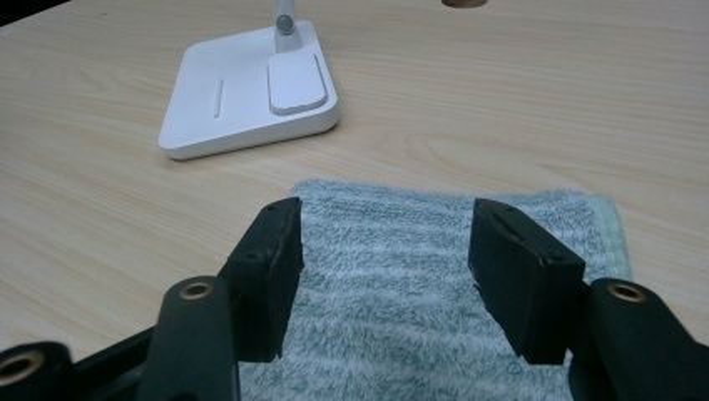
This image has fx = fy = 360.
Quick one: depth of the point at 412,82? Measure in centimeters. Its depth is about 28.2 centimeters.
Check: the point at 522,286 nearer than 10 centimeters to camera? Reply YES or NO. YES
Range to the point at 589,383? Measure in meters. 0.062 meters from the camera.
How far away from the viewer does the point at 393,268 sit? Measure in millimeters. It's about 147 millimeters away.
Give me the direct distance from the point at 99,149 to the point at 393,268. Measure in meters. About 0.235 meters apart.
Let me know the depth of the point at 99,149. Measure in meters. Estimated at 0.257 meters.
